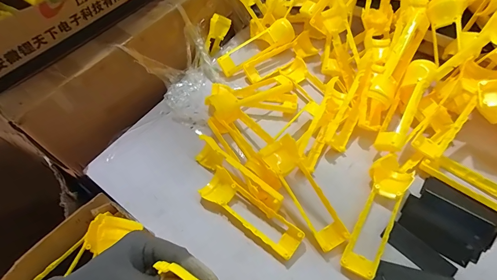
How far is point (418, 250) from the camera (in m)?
0.384
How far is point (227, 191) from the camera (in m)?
0.406
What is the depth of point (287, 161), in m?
0.396
